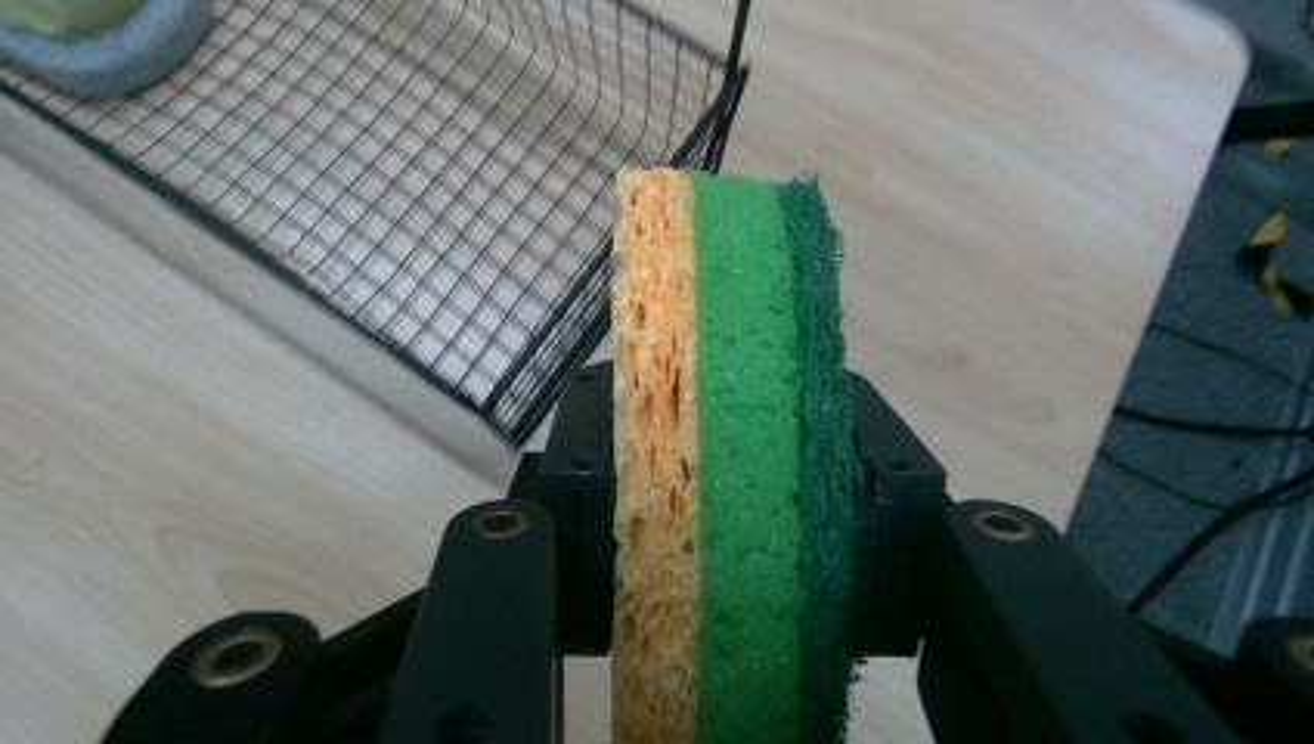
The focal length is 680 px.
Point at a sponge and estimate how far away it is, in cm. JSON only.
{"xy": [732, 640], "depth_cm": 7.0}
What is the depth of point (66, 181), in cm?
27.7
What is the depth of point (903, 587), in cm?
7.7
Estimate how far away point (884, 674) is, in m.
0.244
